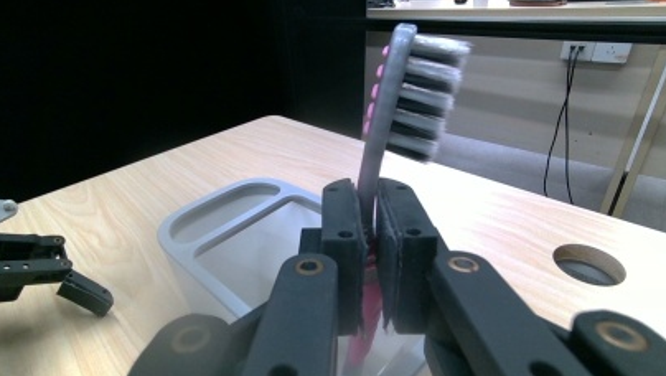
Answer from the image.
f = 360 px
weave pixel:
No weave in view
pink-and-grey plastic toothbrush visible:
Yes
